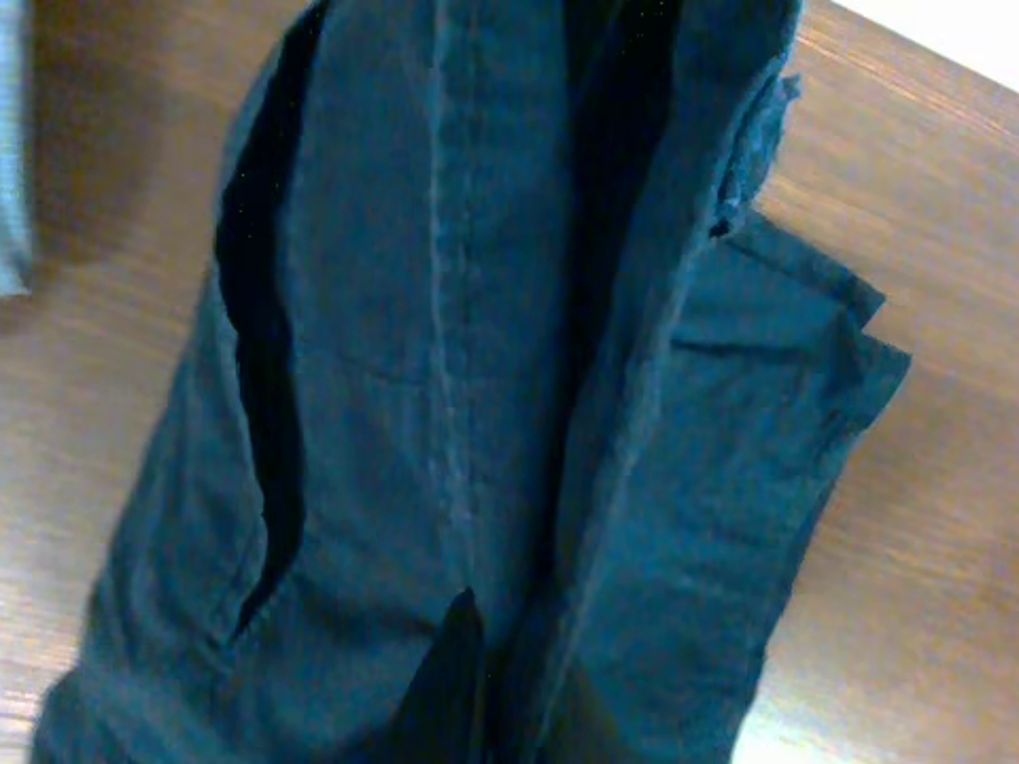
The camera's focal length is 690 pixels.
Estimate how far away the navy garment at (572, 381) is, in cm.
31.3
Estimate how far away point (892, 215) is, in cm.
33.3
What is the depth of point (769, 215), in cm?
32.0
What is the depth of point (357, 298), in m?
0.278
